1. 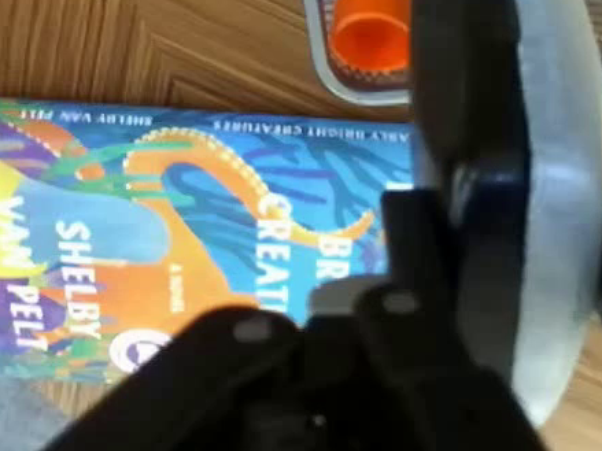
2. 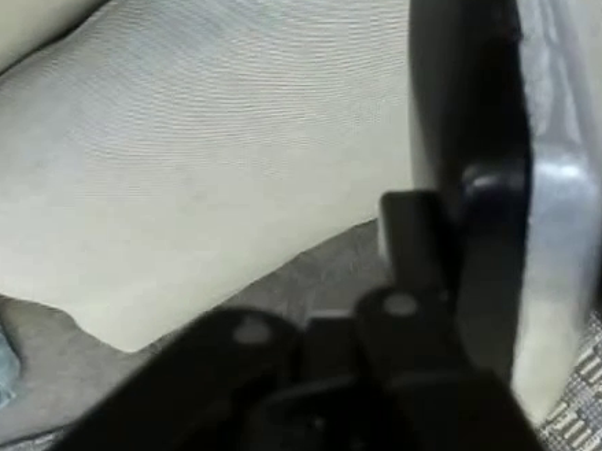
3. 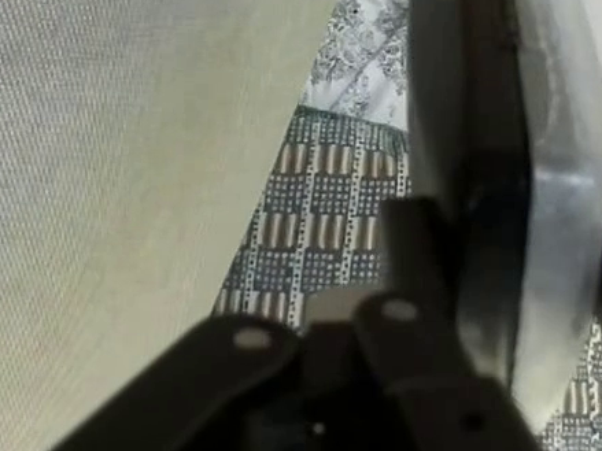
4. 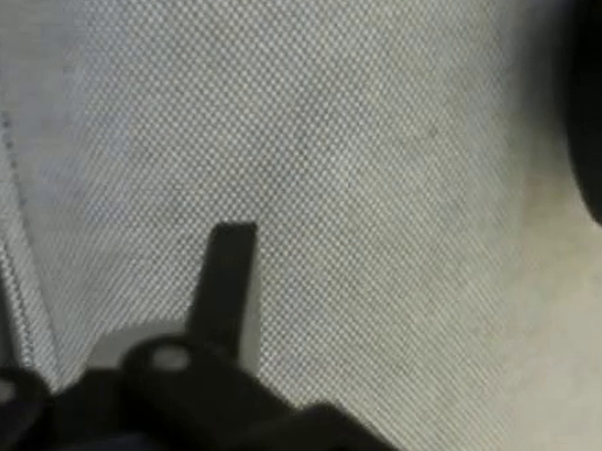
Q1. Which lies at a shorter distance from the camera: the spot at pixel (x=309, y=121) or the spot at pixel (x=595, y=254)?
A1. The spot at pixel (x=309, y=121).

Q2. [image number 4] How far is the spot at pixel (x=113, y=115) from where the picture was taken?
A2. 7.2 inches.

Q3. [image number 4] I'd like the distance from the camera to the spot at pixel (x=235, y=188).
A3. 7.5 inches.

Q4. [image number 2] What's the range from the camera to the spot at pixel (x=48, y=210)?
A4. 31.8 inches.

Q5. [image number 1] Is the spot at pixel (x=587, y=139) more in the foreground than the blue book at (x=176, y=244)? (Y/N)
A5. Y.

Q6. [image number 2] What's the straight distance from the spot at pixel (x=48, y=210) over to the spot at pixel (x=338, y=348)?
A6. 28.0 inches.

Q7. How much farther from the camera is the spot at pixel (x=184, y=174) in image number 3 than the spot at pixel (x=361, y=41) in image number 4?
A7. 5.6 inches.

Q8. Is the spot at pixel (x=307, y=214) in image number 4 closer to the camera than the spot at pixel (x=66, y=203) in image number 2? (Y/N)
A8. Y.

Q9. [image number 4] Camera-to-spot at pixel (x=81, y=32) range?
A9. 7.0 inches.

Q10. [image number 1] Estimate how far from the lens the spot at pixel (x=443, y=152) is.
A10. 5.8 inches.

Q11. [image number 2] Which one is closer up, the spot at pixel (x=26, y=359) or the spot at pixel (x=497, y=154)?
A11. The spot at pixel (x=497, y=154).

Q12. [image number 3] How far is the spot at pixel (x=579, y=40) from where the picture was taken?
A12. 6.5 inches.

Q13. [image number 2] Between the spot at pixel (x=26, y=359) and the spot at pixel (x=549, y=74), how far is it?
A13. 45.8 inches.

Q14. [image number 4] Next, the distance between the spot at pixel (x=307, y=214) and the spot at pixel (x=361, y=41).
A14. 1.4 inches.

